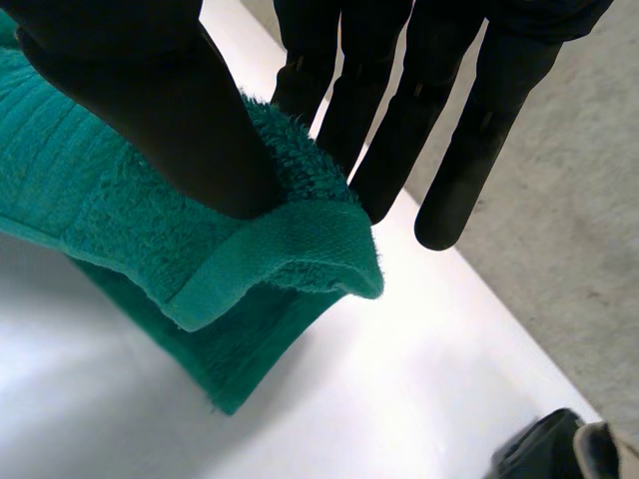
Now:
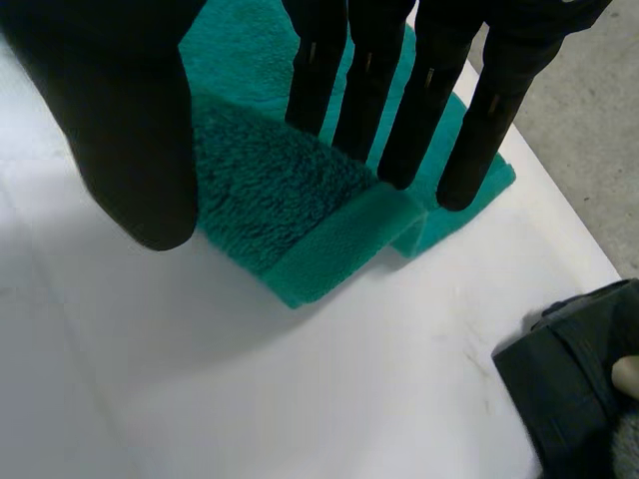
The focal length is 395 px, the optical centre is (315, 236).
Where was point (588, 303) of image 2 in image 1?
[534, 446]
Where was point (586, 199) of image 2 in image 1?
[532, 319]
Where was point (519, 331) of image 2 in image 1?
[491, 470]
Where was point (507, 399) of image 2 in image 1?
out of view
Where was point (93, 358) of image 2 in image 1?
out of view
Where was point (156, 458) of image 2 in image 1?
out of view
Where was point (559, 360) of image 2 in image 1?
out of view
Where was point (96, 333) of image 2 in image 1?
out of view
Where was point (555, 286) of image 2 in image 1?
[515, 416]
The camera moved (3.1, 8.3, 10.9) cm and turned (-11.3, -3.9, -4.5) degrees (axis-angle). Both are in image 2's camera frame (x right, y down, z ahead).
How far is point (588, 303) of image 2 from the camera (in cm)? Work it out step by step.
In image 1: (534, 446)
Lens distortion: small
Without the rotation = (534, 446) rotated by (11.3, 3.9, 4.5) degrees = (536, 376)
Shift in y = 376 − 303 = 73 px
Pixels from centre = 376 − 236 = 140 px
Depth = (focal length × move down − pixels from centre × move ahead) / shift = (395 × 8.3 − 140 × 10.9) / 73 = (3278.5 − 1526) / 73 = 1752.5 / 73 = 24.0 cm
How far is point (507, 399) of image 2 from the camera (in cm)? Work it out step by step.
In image 1: out of view, so can't triangulate
Depth by eye ≈ 20.1 cm
